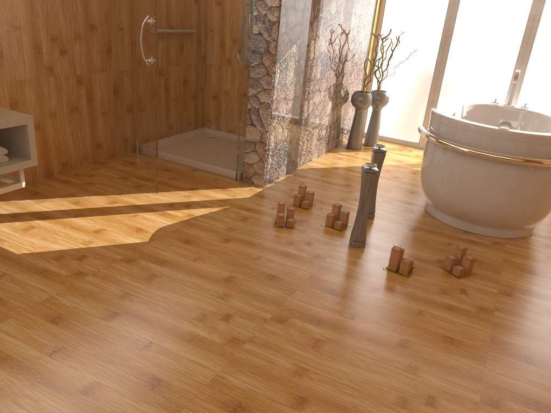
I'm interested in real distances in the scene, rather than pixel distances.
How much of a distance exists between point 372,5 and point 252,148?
6.98 ft

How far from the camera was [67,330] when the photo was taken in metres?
1.81

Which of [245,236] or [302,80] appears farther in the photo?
[302,80]

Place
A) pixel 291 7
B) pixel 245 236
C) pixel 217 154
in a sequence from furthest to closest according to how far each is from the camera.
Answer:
pixel 217 154
pixel 291 7
pixel 245 236

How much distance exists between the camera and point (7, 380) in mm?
1555

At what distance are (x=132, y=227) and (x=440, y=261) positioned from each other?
5.60ft

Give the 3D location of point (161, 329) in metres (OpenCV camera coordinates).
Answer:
(-0.44, 0.48, 1.86)

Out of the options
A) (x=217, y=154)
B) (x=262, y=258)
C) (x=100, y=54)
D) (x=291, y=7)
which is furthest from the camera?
(x=217, y=154)

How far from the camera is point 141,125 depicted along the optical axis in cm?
352

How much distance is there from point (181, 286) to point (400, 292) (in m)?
1.03

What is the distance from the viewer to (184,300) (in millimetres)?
2057

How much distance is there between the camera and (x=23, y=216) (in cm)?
266

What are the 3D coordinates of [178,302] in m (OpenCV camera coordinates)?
(-0.41, 0.41, 2.04)

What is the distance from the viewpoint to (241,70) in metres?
4.33

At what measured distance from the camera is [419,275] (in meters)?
2.45

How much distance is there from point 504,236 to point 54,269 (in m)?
2.56

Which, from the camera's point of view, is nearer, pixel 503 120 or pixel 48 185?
pixel 48 185

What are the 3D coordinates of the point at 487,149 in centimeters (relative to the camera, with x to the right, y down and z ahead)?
(119, -32, 267)

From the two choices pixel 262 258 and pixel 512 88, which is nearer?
pixel 262 258

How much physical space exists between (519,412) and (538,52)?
361 centimetres

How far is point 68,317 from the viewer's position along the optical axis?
1882 mm

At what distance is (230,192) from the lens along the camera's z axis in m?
3.28

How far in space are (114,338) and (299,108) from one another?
2305mm
